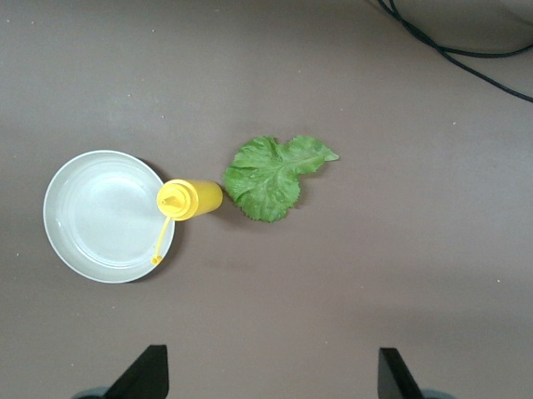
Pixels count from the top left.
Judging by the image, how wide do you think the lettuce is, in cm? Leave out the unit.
14.4

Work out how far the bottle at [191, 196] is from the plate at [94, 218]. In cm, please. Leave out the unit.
24.2

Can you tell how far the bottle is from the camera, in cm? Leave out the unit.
40.8

